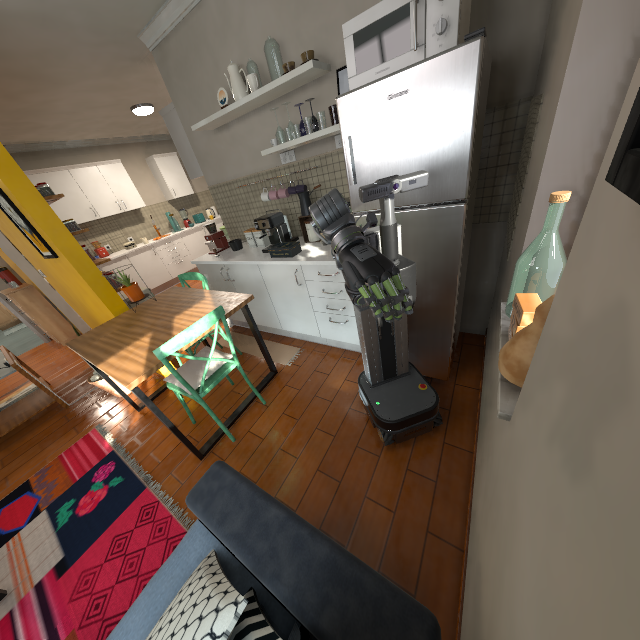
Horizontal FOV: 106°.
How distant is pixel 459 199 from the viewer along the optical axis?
1.038m

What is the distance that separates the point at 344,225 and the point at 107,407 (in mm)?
2961

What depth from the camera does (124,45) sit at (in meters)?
2.031

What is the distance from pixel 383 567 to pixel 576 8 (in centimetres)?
183.9

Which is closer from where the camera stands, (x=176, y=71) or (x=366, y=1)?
(x=366, y=1)

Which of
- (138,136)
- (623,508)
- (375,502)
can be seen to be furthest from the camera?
(138,136)

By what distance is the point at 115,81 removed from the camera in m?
2.537

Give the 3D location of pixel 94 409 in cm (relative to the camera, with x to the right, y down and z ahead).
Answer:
(-217.5, 86.3, 231.1)

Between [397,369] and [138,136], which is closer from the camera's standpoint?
[397,369]

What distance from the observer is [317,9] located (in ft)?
4.527

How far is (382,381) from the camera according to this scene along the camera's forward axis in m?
1.501

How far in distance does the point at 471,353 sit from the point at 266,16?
2674 mm

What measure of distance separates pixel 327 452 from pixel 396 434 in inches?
17.39

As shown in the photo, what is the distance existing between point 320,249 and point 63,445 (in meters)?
2.694

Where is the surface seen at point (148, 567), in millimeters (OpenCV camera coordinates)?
(-858, 1238, 1199)

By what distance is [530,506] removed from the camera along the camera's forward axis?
33.7 centimetres

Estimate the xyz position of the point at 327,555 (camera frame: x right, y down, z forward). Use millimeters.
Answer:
(20, 614, 624)

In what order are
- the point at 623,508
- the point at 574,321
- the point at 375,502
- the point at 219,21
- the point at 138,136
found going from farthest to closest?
the point at 138,136
the point at 219,21
the point at 375,502
the point at 574,321
the point at 623,508

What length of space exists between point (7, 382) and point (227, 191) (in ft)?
12.757

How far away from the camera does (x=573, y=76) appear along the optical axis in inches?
21.22

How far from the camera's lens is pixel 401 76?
0.911 meters

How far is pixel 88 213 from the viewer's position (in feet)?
13.052

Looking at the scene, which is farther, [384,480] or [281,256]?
[281,256]
